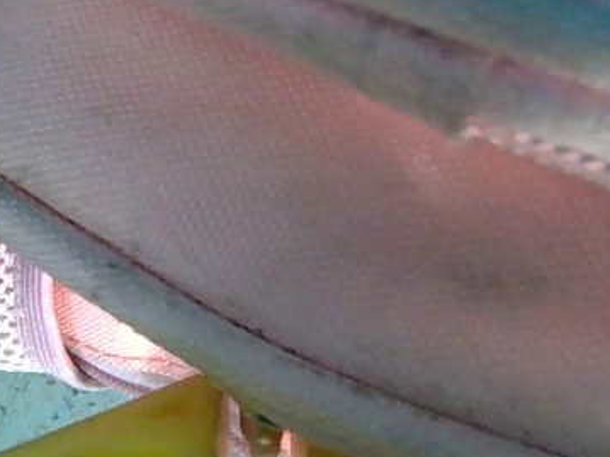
<question>Does pixel (238, 87) sit beyond the 200 mm mark from the camera?
A: No B: Yes</question>
<answer>A</answer>
<question>I want to know how far pixel (155, 332) is from the camera.
A: 44 mm B: 106 mm C: 69 mm</question>
<answer>C</answer>
<question>How far from the camera would you say pixel (129, 58) is?
A: 68 mm B: 46 mm</question>
<answer>A</answer>
<question>What's the z-distance of pixel (415, 296) from the camera?
A: 65 mm B: 34 mm</question>
<answer>A</answer>
<question>What distance is there between pixel (129, 58) and pixel (439, 236)?
A: 368 mm B: 36 mm C: 79 mm D: 170 mm</question>
<answer>B</answer>
<question>What distance is pixel (279, 233) from the camera at?
A: 67 mm B: 291 mm C: 140 mm D: 32 mm</question>
<answer>A</answer>
<question>Find the depth of pixel (439, 236).
A: 167 mm B: 40 mm C: 103 mm D: 64 mm</question>
<answer>D</answer>
<question>How far would I have to move to get from pixel (279, 233) to pixel (238, 87) in a straight line, in mm? Roughly is fine.</question>
<answer>15 mm</answer>
